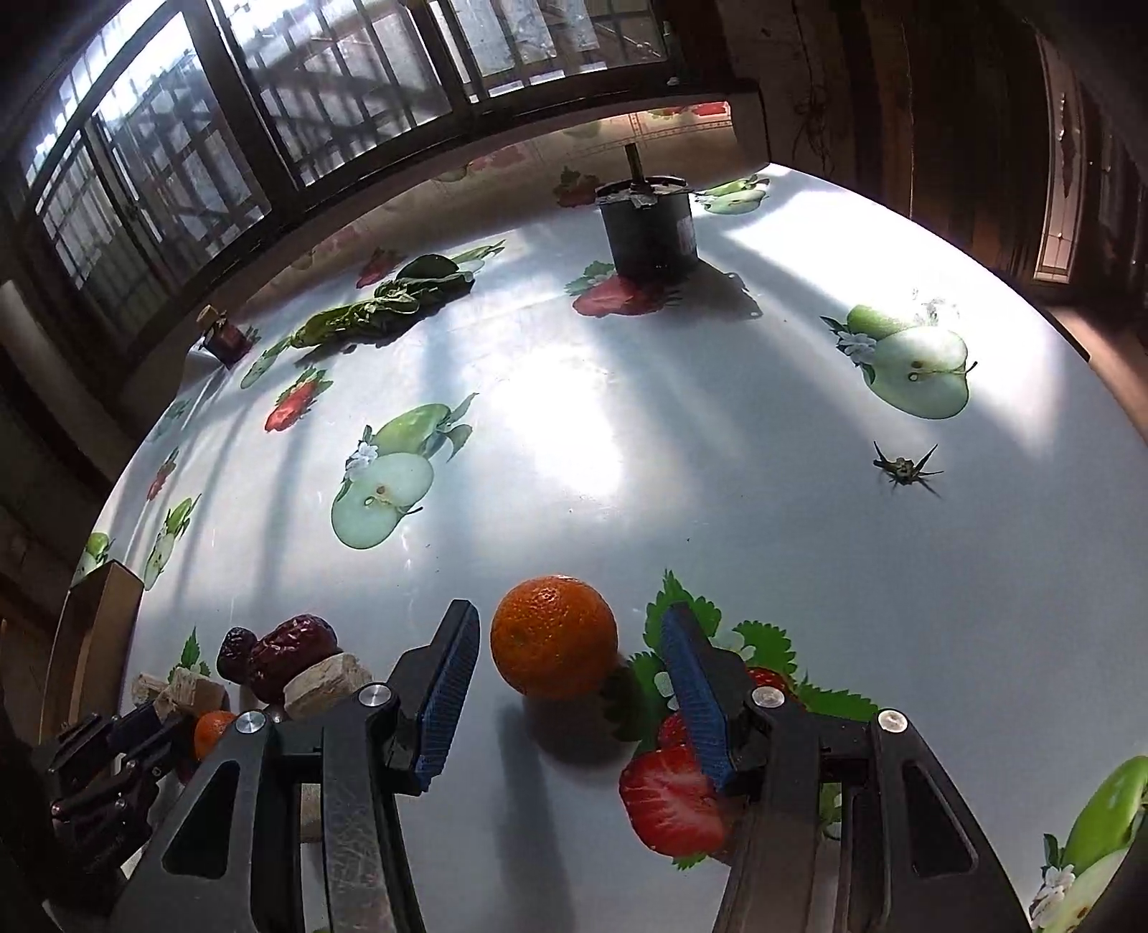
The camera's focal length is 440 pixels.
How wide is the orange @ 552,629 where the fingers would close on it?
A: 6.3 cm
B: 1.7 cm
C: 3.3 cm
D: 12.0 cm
C
